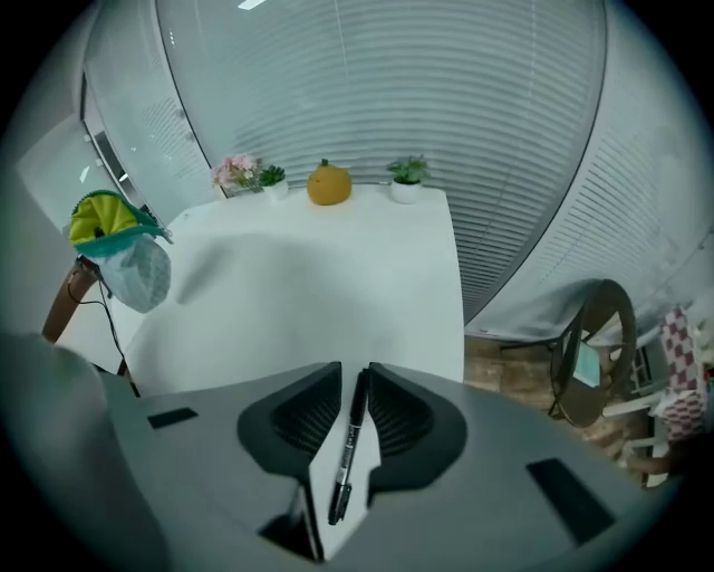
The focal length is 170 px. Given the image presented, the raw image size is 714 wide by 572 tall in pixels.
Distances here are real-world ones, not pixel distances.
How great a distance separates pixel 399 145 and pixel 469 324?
30.83 inches

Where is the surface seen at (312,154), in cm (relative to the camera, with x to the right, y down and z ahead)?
(-11.9, -33.8, 36.7)

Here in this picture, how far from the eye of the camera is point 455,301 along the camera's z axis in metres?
0.18

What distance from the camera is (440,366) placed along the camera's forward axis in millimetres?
147

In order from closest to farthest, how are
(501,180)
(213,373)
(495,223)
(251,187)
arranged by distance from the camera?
1. (213,373)
2. (501,180)
3. (495,223)
4. (251,187)

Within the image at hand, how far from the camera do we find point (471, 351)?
774 mm

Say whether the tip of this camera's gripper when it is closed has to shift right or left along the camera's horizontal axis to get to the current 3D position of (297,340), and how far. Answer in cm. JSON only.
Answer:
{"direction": "left", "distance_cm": 6.3}

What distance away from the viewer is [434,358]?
15.3cm

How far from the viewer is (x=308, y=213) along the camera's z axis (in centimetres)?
33.2

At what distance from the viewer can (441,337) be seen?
16.3 centimetres

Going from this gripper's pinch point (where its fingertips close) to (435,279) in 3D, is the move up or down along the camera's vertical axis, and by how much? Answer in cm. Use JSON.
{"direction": "up", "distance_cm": 5.9}

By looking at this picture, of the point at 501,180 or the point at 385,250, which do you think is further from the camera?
the point at 501,180

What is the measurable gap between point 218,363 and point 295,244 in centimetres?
21.8

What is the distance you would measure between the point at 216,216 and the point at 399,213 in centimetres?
56.7

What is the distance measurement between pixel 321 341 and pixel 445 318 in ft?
0.46

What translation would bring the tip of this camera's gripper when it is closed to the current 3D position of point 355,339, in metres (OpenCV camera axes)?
(0.003, 0.005, 0.068)

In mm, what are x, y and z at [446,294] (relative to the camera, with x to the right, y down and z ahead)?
(107, 12, 191)

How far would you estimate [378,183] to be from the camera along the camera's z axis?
1.284ft

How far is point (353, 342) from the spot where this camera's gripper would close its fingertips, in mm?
67

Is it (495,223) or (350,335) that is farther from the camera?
(495,223)

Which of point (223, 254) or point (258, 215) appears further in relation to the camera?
point (258, 215)

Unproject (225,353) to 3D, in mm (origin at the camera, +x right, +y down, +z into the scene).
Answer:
(-174, 91, 179)

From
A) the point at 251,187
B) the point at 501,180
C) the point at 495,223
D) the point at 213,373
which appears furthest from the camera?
the point at 251,187

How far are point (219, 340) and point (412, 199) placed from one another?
15.67 inches

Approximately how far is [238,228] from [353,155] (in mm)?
333

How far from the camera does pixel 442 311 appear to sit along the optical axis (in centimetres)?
18.0

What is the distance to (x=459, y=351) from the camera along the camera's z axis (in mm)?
152
